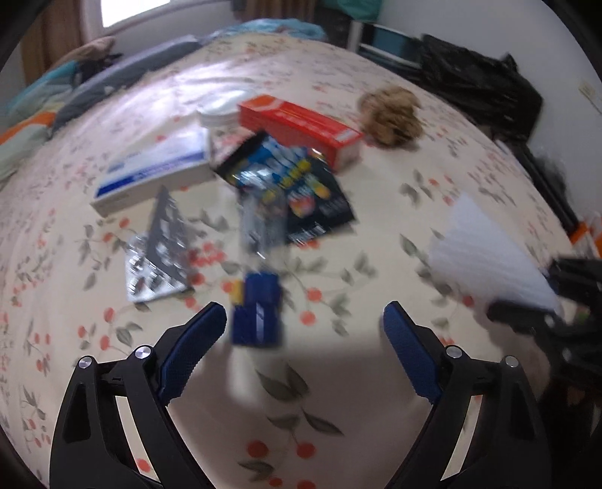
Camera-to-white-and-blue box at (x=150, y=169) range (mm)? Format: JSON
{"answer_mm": 173}
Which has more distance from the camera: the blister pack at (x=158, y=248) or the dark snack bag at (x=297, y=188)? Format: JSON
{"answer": "dark snack bag"}
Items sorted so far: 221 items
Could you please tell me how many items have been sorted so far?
So far, 221 items have been sorted.
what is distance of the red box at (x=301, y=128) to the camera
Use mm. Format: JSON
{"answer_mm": 188}
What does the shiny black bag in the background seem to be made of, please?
Thin plastic
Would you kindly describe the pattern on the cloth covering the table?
It has a print of red berries and leafy sprigs on a pale background.
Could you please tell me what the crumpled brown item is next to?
The red box
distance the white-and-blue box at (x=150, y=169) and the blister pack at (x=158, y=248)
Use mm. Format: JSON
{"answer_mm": 111}
